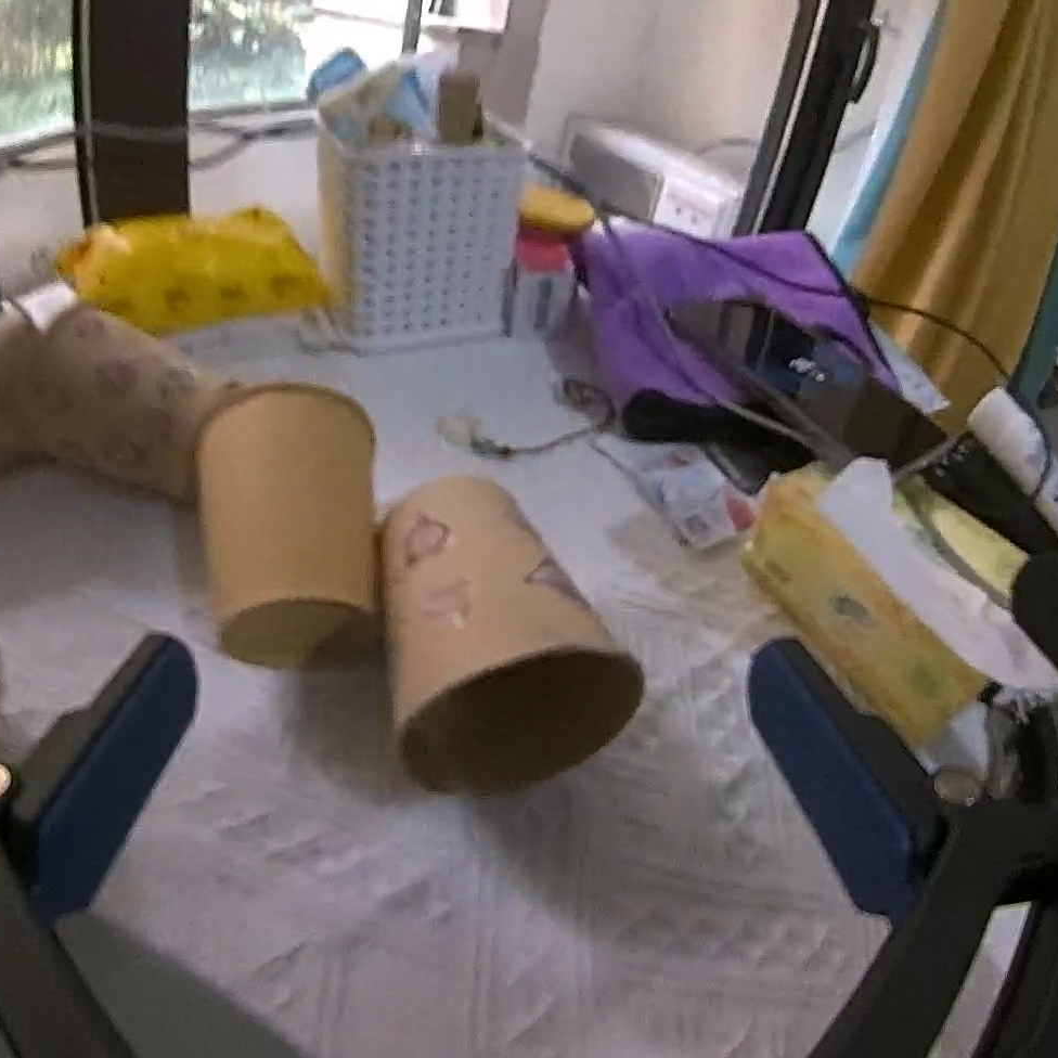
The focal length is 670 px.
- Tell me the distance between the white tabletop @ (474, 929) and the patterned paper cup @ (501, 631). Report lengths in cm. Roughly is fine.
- approximately 9 centimetres
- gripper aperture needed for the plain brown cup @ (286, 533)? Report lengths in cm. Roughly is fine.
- approximately 6 centimetres
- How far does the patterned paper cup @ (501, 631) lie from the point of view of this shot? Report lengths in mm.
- approximately 155 millimetres
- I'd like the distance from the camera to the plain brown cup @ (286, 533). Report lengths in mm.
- approximately 191 millimetres
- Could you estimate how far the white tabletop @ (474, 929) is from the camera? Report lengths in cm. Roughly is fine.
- approximately 15 centimetres
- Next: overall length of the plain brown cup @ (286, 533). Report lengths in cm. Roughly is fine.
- approximately 10 centimetres
